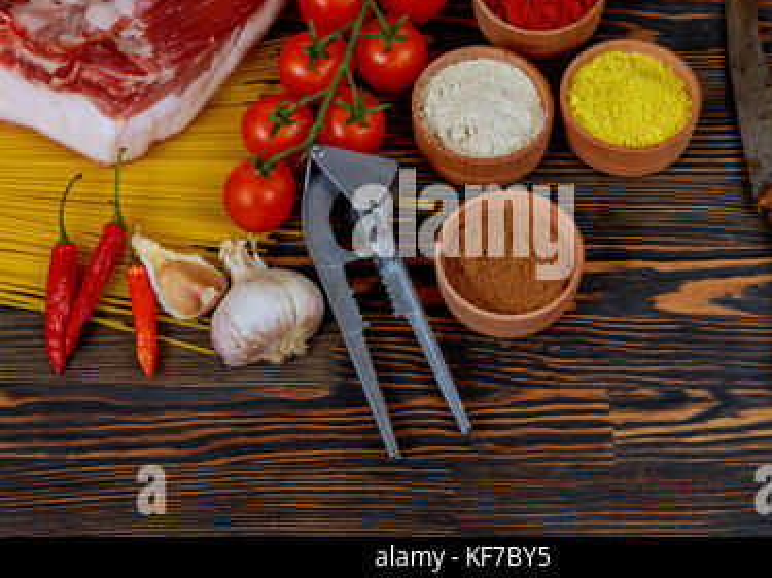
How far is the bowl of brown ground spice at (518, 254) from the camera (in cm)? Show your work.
Opposite edges: (510, 187), (510, 339)
Actual size ≈ 7.9 cm
Apparent size = 339 - 187 = 152 px
Focal length ≈ 1200 px
Distance = focal length · actual size / apparent size = 1200 · 7.9 / 152 = 62.4 cm
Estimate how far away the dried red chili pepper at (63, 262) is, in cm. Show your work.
Opposite edges: (77, 173), (54, 372)
Actual size ≈ 10.5 cm
Apparent size = √((77 - 54)² + (372 - 173)²) = 200 px
Distance = focal length · actual size / apparent size = 1200 · 10.5 / 200 = 63.0 cm
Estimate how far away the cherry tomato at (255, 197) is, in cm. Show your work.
Opposite edges: (222, 196), (296, 196)
Actual size ≈ 4.0 cm
Apparent size = 296 - 222 = 74 px
Distance = focal length · actual size / apparent size = 1200 · 4.0 / 74 = 64.9 cm
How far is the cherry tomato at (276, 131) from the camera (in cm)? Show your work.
Opposite edges: (240, 124), (312, 124)
Actual size ≈ 4.0 cm
Apparent size = 312 - 240 = 72 px
Distance = focal length · actual size / apparent size = 1200 · 4.0 / 72 = 66.7 cm
